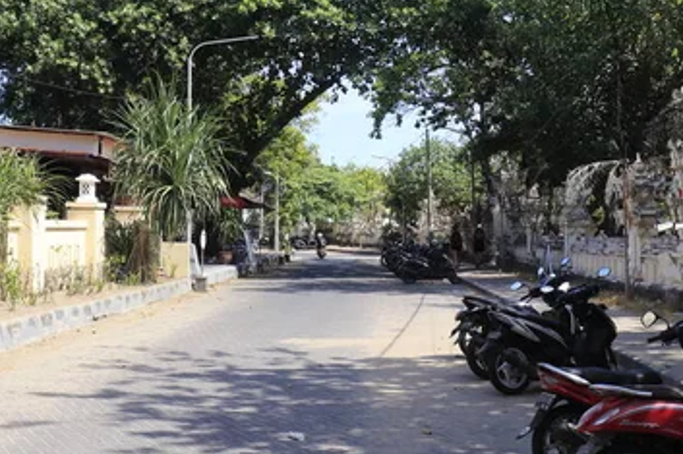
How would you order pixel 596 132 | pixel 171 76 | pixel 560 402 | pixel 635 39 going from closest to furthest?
pixel 560 402 < pixel 635 39 < pixel 596 132 < pixel 171 76

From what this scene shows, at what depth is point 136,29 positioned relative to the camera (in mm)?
29194

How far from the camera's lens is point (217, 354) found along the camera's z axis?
486 inches

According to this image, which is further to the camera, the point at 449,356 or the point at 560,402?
the point at 449,356

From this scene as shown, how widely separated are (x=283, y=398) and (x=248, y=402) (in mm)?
377

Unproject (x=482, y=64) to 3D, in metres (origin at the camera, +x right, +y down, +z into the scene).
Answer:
(4.31, -4.96, 29.05)

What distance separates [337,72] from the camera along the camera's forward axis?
1220 inches

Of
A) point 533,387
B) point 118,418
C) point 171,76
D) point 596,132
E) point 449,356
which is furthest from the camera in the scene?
point 171,76

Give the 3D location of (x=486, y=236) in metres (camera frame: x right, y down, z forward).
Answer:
(6.18, 0.40, 40.98)

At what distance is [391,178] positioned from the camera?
234ft

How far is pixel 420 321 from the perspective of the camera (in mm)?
16587

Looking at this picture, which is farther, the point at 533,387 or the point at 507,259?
the point at 507,259

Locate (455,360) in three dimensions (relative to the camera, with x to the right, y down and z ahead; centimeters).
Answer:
(141, 164, 1198)

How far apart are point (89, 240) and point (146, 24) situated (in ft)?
37.2

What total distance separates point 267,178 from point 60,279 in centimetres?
2833

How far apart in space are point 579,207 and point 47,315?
49.3ft

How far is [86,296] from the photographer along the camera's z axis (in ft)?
57.0

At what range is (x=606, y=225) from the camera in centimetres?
2668

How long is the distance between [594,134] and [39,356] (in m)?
18.0

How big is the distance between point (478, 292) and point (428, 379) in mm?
13560

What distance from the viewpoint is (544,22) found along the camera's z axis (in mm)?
22732

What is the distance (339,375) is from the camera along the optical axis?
423 inches

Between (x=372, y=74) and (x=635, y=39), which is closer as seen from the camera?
(x=635, y=39)
